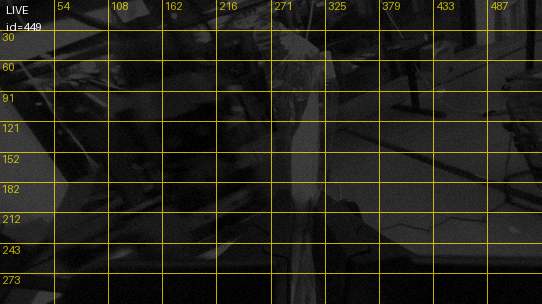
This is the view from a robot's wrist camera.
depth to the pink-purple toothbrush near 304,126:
0.3 ft
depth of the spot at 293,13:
11.9 ft
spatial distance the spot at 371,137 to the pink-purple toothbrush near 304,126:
10.0 ft
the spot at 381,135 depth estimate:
9.5 ft
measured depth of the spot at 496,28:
14.2 ft
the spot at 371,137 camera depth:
9.7 ft
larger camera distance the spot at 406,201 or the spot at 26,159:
the spot at 26,159
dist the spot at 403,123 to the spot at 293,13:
6.7 ft
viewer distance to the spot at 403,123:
9.9 ft
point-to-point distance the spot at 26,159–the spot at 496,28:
22.0 ft
